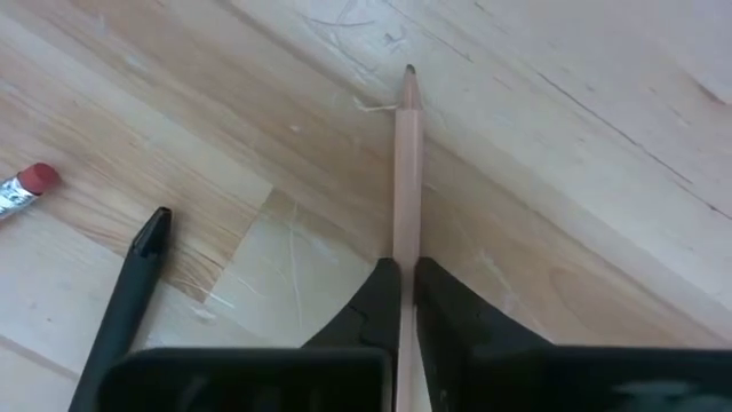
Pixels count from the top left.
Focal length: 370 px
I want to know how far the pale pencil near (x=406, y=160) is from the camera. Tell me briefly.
The range from the camera to the pale pencil near (x=406, y=160) is 0.09m.
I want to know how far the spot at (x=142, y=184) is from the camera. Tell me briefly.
The range from the camera to the spot at (x=142, y=184) is 0.09m.
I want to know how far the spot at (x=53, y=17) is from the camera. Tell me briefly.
The range from the camera to the spot at (x=53, y=17) is 0.08m.
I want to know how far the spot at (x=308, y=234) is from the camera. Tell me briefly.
The range from the camera to the spot at (x=308, y=234) is 0.10m.
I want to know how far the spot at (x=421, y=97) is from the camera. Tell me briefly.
The range from the camera to the spot at (x=421, y=97) is 0.09m.
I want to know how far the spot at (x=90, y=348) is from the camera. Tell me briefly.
The range from the camera to the spot at (x=90, y=348) is 0.10m.
